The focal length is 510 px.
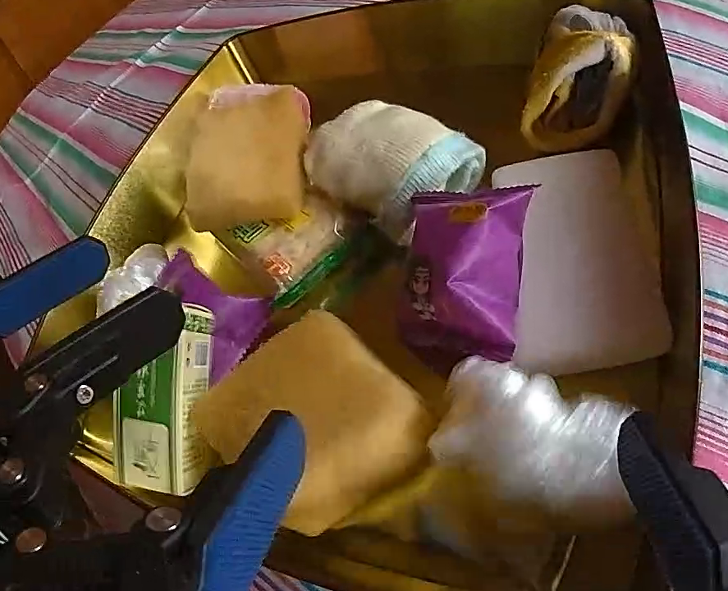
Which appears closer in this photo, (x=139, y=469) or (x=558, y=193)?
(x=139, y=469)

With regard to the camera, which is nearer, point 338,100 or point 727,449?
point 727,449

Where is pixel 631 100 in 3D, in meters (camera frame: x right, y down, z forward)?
(0.120, -0.090, 0.195)

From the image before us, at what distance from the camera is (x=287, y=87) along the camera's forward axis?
25.1 cm

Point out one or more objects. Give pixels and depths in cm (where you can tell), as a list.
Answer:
- shiny gold tray [677, 231]: 14.6 cm
- purple snack packet [464, 272]: 16.2 cm
- crumpled clear plastic bag [537, 436]
- rolled yellow sock [579, 83]: 19.7 cm
- rolled white sock [390, 157]: 20.9 cm

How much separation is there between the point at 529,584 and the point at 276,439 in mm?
106

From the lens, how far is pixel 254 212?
22.8 cm

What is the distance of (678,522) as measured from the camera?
69 mm

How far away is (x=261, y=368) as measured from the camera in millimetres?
173

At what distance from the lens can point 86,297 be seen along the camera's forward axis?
0.247 metres

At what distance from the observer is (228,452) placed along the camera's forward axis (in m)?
0.164

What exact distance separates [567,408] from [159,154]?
26.8 centimetres

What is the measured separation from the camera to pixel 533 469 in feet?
0.416

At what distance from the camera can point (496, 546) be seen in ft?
0.508

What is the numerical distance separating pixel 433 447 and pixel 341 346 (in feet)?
0.148

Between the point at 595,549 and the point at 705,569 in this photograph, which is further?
the point at 595,549

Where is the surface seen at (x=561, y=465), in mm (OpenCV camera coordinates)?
(52, 47, 124)

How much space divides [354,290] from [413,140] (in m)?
0.072
